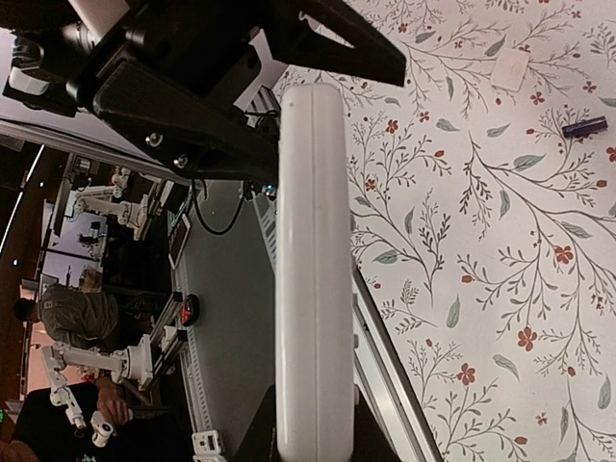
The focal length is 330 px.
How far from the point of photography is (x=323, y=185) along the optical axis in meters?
0.071

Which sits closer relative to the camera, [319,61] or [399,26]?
[319,61]

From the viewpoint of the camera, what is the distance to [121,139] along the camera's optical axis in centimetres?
67.1

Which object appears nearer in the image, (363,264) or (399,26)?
(363,264)

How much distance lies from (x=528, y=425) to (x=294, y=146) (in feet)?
0.915

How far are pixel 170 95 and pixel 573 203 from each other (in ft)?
0.927

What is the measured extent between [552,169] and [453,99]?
139mm

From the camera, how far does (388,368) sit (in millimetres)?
312

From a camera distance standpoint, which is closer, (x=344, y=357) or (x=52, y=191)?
(x=344, y=357)

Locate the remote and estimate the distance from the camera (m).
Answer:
[313, 241], 0.068 m

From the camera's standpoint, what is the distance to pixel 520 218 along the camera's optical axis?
24.3cm

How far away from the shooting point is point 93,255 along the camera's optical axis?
3.394 m

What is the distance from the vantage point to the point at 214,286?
65.8 cm

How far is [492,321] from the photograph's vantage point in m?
0.243

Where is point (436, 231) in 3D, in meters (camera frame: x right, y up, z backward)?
(0.124, -0.002, -0.307)

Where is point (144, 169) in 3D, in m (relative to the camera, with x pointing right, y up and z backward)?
(-0.405, 0.147, -0.732)

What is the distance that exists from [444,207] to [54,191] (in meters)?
4.903

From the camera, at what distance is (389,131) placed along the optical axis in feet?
1.253
